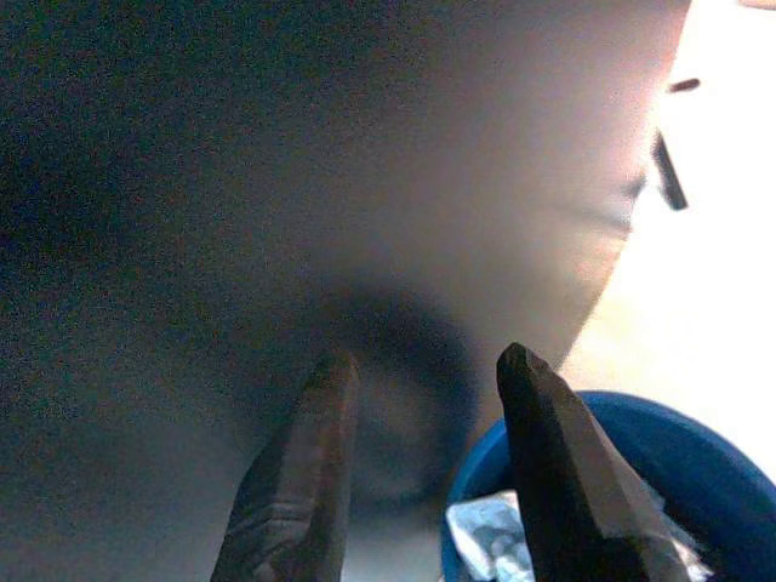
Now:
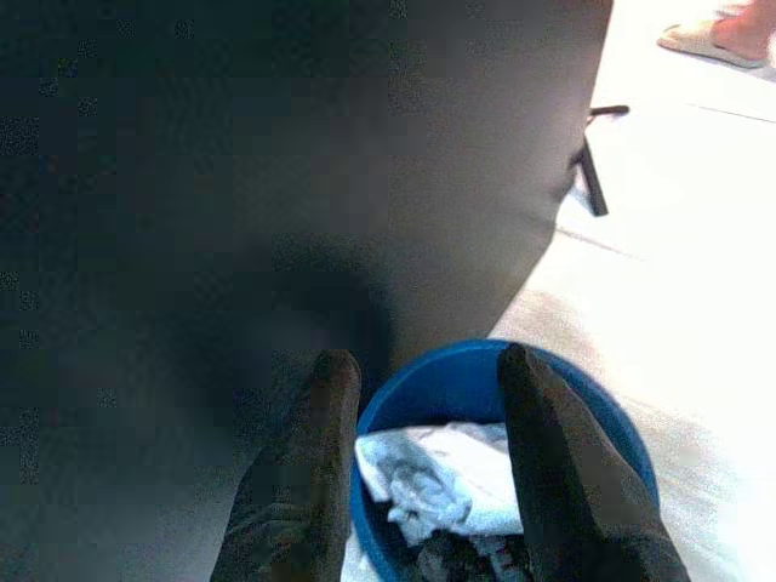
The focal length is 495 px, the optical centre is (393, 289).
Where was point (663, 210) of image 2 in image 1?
[754, 198]
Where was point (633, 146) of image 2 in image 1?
[711, 125]
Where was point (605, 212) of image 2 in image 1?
[684, 205]
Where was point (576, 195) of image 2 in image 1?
[652, 190]
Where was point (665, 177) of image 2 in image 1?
[752, 159]
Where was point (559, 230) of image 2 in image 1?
[635, 230]
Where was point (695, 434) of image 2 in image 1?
out of view
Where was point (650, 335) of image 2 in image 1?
[750, 346]
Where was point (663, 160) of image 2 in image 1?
[749, 139]
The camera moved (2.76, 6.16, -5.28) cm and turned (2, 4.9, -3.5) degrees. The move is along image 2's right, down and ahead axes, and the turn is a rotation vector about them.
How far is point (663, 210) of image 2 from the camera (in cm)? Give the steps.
Same point in image 1: (754, 198)
Lens distortion: small
With the camera's turn undone = (754, 198) rotated by (-2, -4.9, 3.5) degrees = (695, 240)
Shift in x = 695 - 663 = 32 px
Pixels from centre = 695 - 393 = 302 px
Depth = (focal length * move right - pixels from centre * move ahead) / shift = (495 * 2.76 - 302 * (-5.28)) / 32 = (1366.2 - (-1594.56)) / 32 = 2960.76 / 32 = 92.5 cm
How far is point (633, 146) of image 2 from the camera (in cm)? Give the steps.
Same point in image 1: (711, 125)
Lens distortion: small
With the camera's turn undone = (711, 125) rotated by (-2, -4.9, 3.5) degrees = (660, 169)
Shift in x = 660 - 633 = 27 px
Pixels from centre = 660 - 393 = 267 px
Depth = (focal length * move right - pixels from centre * move ahead) / shift = (495 * 2.76 - 267 * (-5.28)) / 27 = (1366.2 - (-1409.76)) / 27 = 2775.96 / 27 = 102.8 cm
